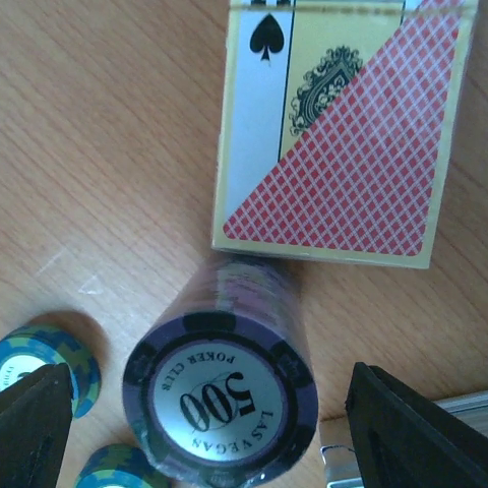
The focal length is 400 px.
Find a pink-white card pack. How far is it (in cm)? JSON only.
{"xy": [342, 132], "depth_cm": 11.1}
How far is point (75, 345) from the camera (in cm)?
15.5
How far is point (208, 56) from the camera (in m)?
0.13
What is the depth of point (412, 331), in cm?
13.8
